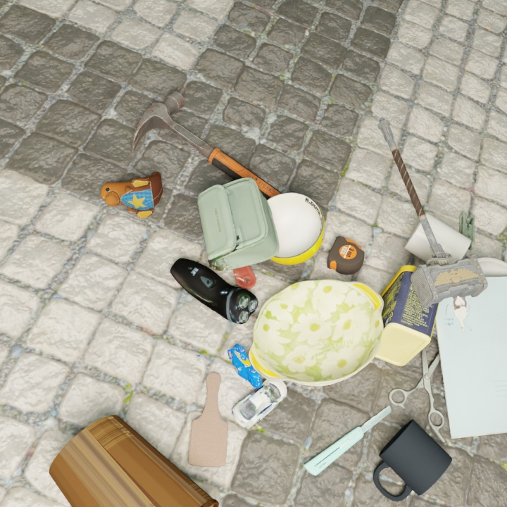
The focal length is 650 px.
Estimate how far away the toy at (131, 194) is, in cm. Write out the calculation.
Edge pixels: (99, 193), (162, 193)
Real span across the view ≈ 10.0 cm
Span in the image = 162 - 99 = 63 px
Depth = focal length * real span / span in the image = 650 * 10.0 / 63 = 103.2 cm
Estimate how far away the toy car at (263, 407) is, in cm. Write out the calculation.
Edge pixels: (235, 421), (285, 382)
Real span across the view ≈ 9.0 cm
Span in the image = sqrt((285 - 235)^2 + (421 - 382)^2) = 63 px
Depth = focal length * real span / span in the image = 650 * 9.0 / 63 = 92.9 cm
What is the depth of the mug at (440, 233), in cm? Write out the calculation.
Edge pixels: (415, 228), (462, 258)
Real span across the view ≈ 9.9 cm
Span in the image = sqrt((462 - 415)^2 + (258 - 228)^2) = 56 px
Depth = focal length * real span / span in the image = 650 * 9.9 / 56 = 114.9 cm
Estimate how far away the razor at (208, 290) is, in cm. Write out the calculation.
Edge pixels: (171, 267), (253, 313)
Real span across the view ≈ 14.1 cm
Span in the image = sqrt((253 - 171)^2 + (313 - 267)^2) = 94 px
Depth = focal length * real span / span in the image = 650 * 14.1 / 94 = 97.5 cm
